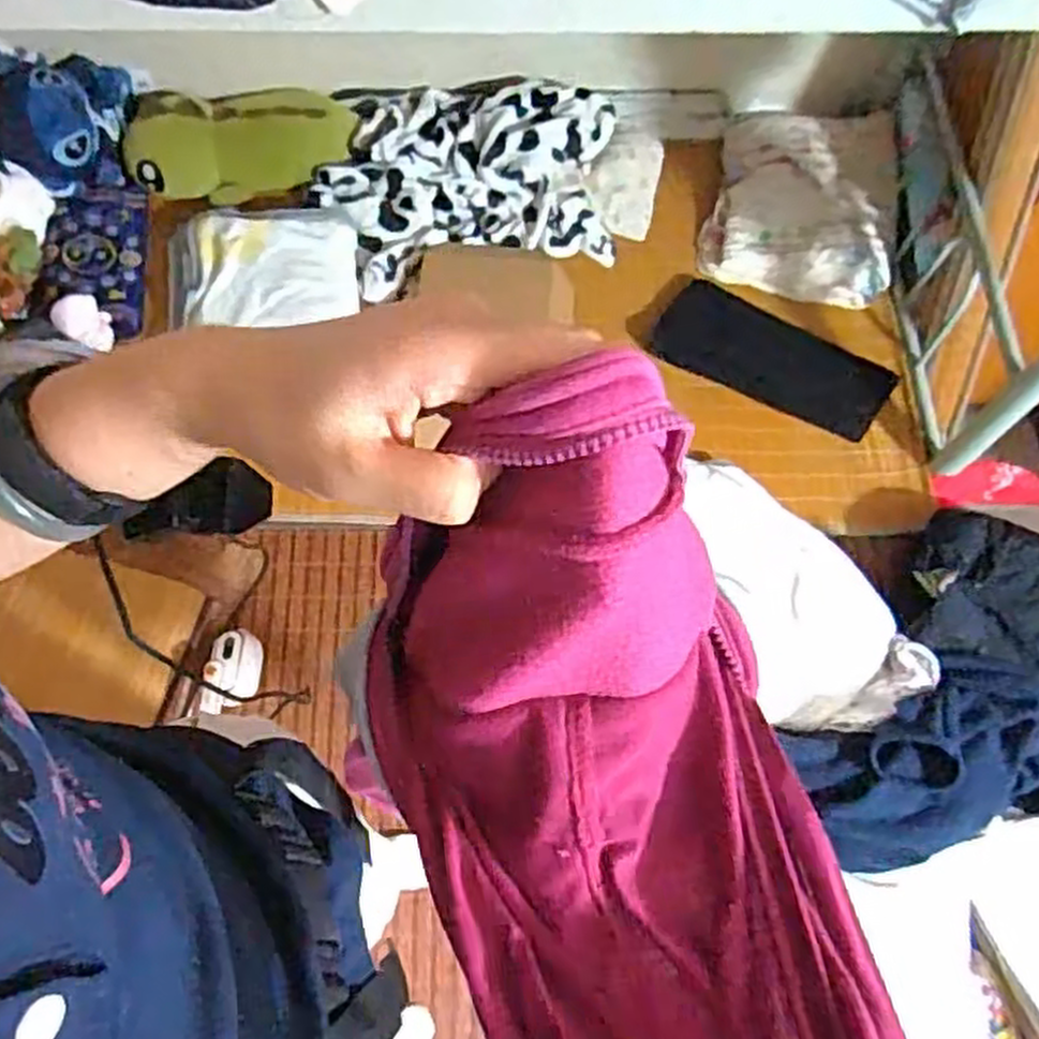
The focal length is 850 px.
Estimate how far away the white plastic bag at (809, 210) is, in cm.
166.8
